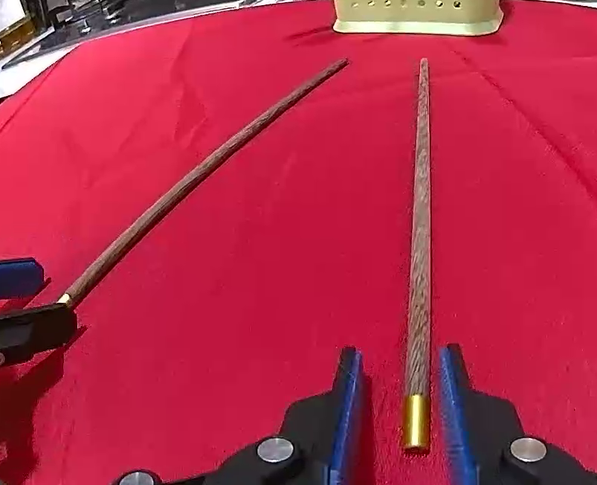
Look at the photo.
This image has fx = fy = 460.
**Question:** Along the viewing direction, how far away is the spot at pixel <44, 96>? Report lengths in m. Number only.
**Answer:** 0.471

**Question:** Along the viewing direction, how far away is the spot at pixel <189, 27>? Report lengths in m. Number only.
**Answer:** 0.498

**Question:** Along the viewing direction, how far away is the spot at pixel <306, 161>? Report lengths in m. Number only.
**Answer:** 0.224

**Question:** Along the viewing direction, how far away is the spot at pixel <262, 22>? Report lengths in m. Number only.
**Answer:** 0.433

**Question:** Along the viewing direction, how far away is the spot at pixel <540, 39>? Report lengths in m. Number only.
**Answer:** 0.288

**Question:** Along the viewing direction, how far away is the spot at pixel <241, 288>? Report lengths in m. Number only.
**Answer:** 0.172

